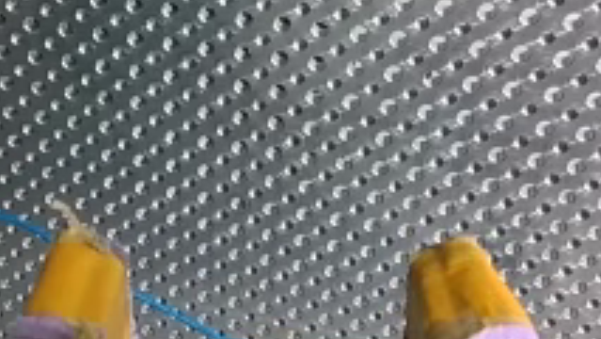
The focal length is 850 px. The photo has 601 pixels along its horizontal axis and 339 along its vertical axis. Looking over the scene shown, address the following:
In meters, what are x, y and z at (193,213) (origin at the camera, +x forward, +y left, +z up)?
(0.517, 0.066, -0.027)

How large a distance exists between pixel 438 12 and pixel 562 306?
0.652 feet

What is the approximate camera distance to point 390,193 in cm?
48.4

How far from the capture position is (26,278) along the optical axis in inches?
22.53

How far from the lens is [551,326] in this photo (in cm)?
51.9

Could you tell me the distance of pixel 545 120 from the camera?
1.454ft

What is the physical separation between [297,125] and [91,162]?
132 mm

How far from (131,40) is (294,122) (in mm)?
100

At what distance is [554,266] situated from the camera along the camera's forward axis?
1.620 feet

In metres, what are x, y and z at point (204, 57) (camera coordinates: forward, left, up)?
(0.455, 0.052, 0.060)

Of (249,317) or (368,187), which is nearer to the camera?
(368,187)

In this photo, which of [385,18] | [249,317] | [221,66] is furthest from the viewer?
[249,317]

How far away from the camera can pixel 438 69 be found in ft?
1.433

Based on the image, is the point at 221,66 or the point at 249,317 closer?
the point at 221,66

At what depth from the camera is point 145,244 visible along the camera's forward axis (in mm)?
538

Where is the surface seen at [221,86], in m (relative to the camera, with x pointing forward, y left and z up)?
(0.463, 0.043, 0.046)

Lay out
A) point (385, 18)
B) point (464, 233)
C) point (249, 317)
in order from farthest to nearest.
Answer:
point (249, 317)
point (464, 233)
point (385, 18)

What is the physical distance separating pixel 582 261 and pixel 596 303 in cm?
3.3

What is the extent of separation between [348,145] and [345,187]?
0.028 metres

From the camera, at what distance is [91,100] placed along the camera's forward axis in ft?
1.582

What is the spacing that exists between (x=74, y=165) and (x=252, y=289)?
0.448 ft

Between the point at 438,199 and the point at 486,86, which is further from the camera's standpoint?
the point at 438,199

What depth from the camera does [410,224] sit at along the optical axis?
49.5 cm
